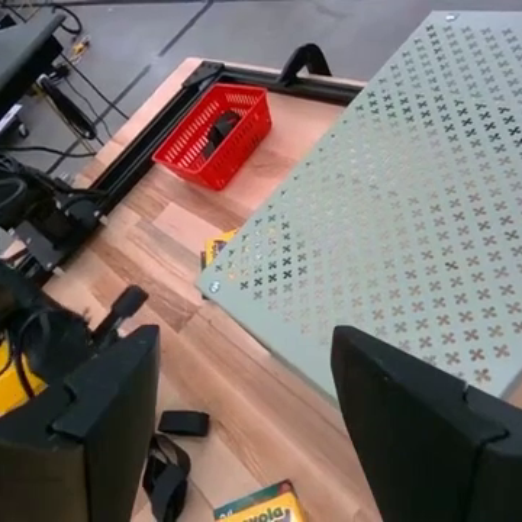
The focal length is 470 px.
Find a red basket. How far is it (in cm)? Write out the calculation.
Location: (206, 171)
Endpoints: (183, 178), (256, 87)
Apparent size = sqrt((256 - 183)**2 + (178 - 87)**2) = 117 px
Real size ~ 15.8 cm
Distance from the camera = focal length * real size / apparent size = 470 * 15.8 / 117 = 63.5 cm
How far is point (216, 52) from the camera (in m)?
2.842
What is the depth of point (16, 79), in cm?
105.3
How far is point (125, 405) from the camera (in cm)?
7.6
